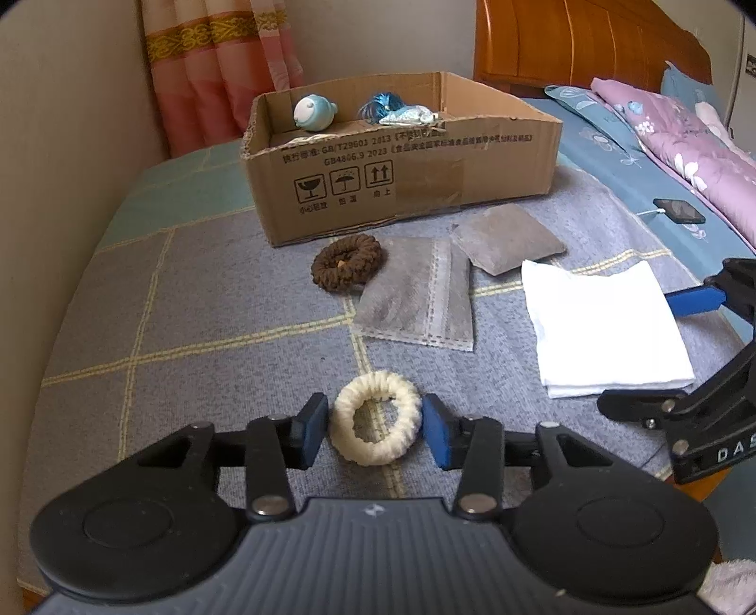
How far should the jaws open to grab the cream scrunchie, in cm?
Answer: Maybe 3.8 centimetres.
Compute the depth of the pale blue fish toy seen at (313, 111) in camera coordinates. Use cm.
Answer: Depth: 35.5 centimetres.
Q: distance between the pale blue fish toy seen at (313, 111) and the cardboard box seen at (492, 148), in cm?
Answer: Roughly 22.8 centimetres.
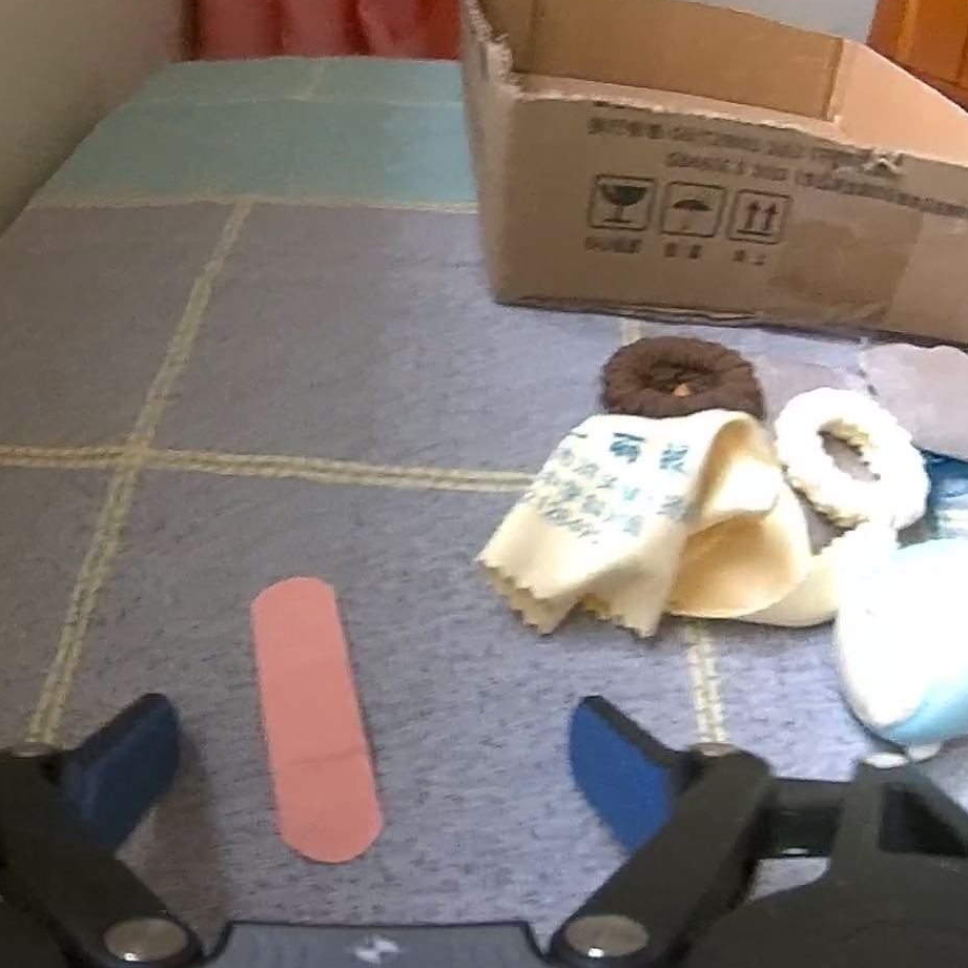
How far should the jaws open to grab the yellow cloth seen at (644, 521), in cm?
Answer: Maybe 4.9 centimetres.
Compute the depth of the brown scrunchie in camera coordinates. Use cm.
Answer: Depth: 22.2 centimetres.
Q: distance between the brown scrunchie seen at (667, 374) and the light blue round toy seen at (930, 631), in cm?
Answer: Roughly 11.6 centimetres.
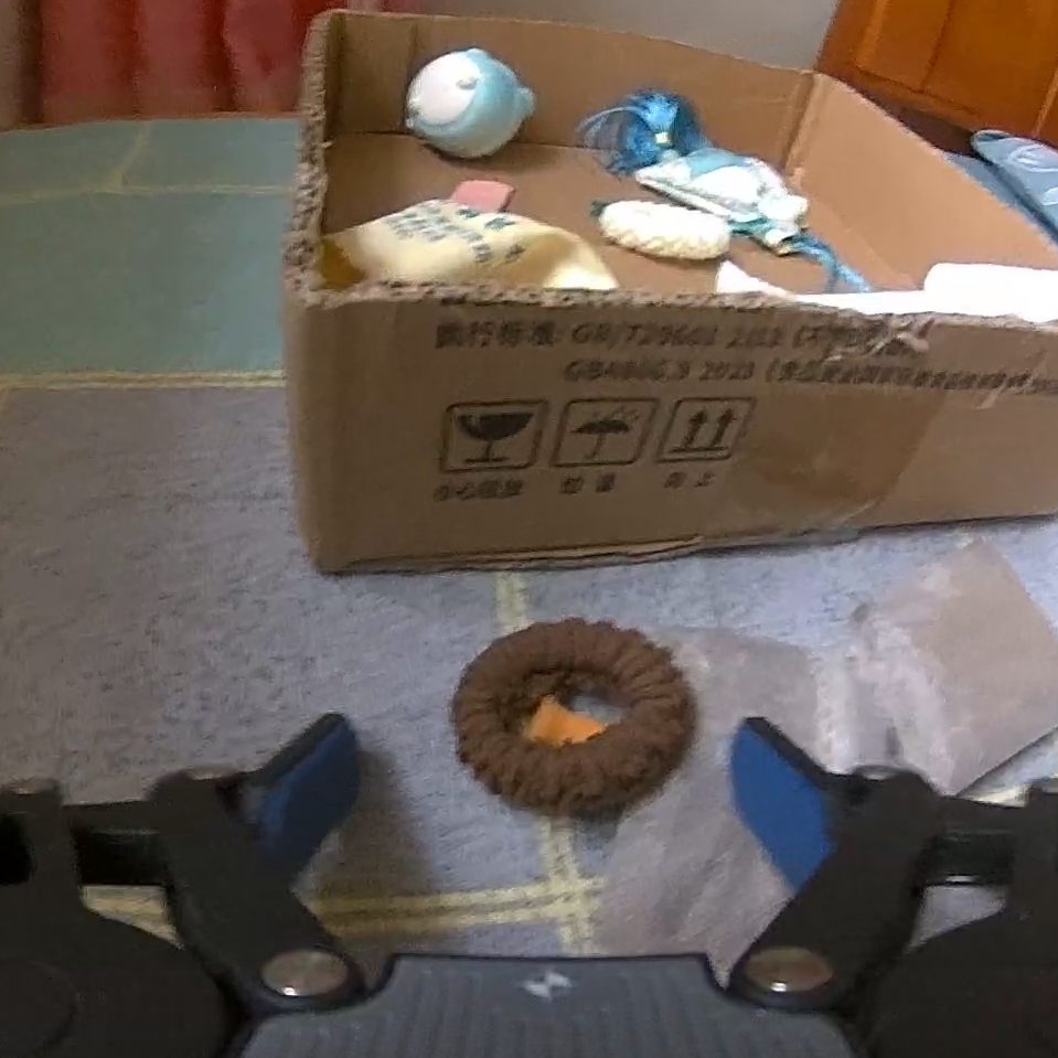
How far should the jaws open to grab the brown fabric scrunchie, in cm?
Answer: Maybe 4.8 centimetres.
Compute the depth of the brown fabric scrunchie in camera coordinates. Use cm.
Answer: Depth: 14.9 centimetres.
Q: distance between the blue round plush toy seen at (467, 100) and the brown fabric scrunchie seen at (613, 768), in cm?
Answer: Roughly 26.6 centimetres.
